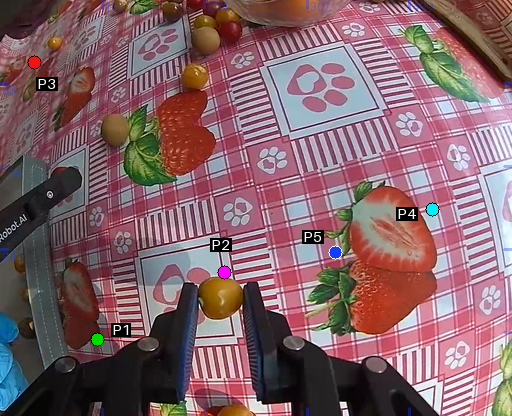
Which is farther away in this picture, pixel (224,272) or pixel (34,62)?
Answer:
Pixel (34,62) sits farther back.
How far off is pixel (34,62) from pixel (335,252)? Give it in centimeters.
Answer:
I get 59.5cm.
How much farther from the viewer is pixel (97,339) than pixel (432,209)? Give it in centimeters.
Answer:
Roughly 4.4cm farther from the camera.
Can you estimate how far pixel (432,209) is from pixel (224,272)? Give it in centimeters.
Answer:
About 13.9cm apart.
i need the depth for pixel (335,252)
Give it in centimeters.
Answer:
Pixel (335,252) sits about 15.7cm away.
